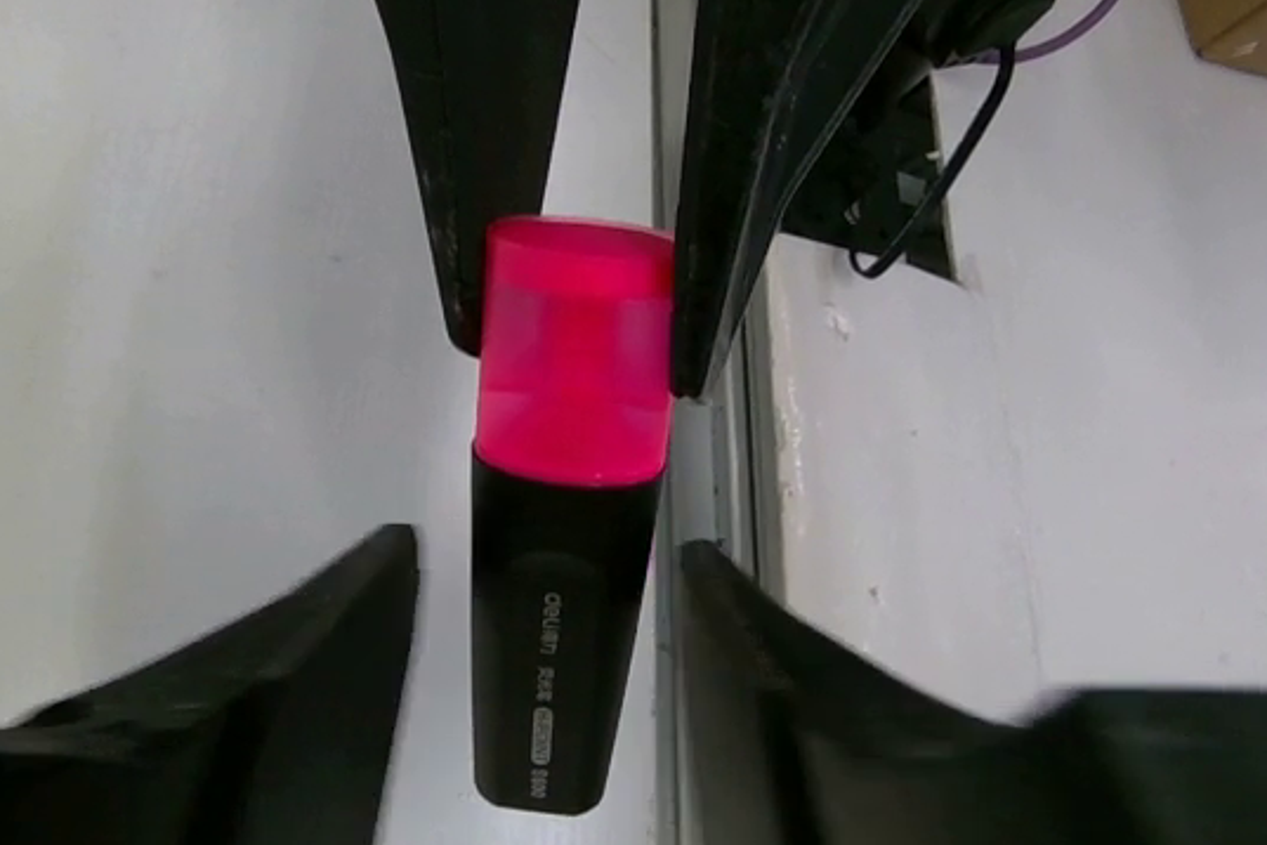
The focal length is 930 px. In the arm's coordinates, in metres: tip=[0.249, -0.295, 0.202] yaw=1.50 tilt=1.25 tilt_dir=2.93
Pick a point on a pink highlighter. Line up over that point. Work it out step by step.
Pink highlighter: at (572, 418)
Going straight down, the gripper lands at: (542, 555)
Error right in the picture ≈ -0.008 m, ignoring height (the point only appears right of the landing spot because of the viewpoint)
Error up in the picture ≈ 0.010 m
Picture right, in the arm's axes = (cos(yaw), sin(yaw)) = (cos(1.50), sin(1.50)) = (0.071, 0.997)
Picture up, in the arm's axes = (-sin(yaw), cos(yaw)) = (-0.997, 0.071)
Move = error right × picture right + error up × picture up = -0.008 × (0.071, 0.997) + 0.010 × (-0.997, 0.071) = (-0.011, -0.007) m
Target = tip + move = (0.249, -0.295) + (-0.011, -0.007) = (0.238, -0.302) m
Distance to move = √((-0.011)² + (-0.007)²) = 0.013 m
Lined up before moving (within 0.02 m)? 0.013 < 0.02, so yes
